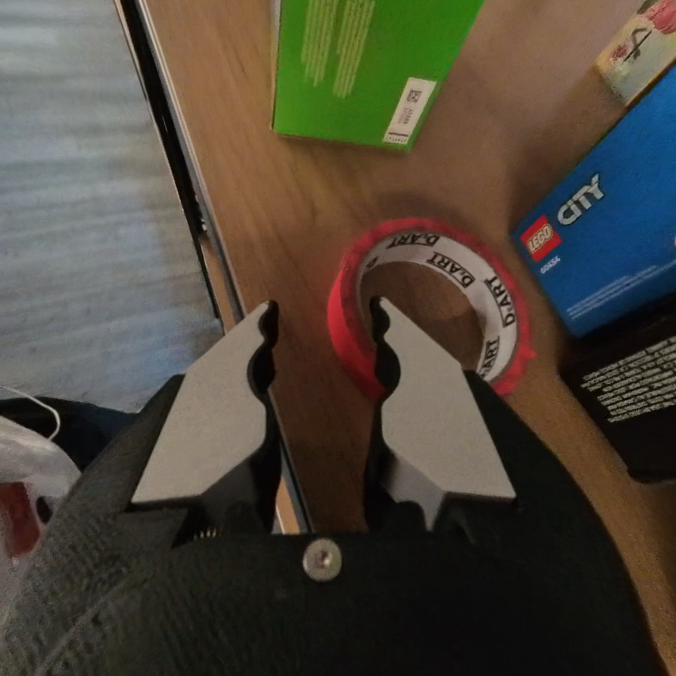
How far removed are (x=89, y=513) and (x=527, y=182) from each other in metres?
0.29

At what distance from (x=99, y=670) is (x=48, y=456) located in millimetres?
308

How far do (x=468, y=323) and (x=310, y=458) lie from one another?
0.357 feet

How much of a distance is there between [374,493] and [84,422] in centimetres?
38.2

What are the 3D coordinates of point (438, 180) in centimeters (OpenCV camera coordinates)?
(6.6, -10.4, 21.4)

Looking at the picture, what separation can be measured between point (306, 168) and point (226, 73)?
0.09 meters

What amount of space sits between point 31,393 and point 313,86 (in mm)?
1465

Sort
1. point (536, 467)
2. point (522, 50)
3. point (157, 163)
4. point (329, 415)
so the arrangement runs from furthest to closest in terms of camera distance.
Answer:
point (157, 163) → point (522, 50) → point (329, 415) → point (536, 467)

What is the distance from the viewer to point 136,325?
4.200ft

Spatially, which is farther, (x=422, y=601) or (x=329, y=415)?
(x=329, y=415)

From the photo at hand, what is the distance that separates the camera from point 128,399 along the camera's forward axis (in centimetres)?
118.4

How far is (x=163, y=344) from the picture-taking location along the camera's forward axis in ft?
4.20

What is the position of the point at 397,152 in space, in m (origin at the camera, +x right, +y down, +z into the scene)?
(0.039, -0.124, 0.216)

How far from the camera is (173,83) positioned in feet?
0.64

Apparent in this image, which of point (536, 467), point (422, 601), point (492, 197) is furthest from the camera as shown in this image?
point (492, 197)

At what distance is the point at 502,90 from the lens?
10.53 inches

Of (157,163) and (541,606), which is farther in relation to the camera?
(157,163)

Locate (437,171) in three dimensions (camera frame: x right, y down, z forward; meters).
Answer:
(0.066, -0.111, 0.217)

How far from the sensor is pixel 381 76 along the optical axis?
0.17 meters

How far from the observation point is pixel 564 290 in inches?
7.29

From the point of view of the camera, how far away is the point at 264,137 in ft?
0.64

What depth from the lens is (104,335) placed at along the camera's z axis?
1.24m
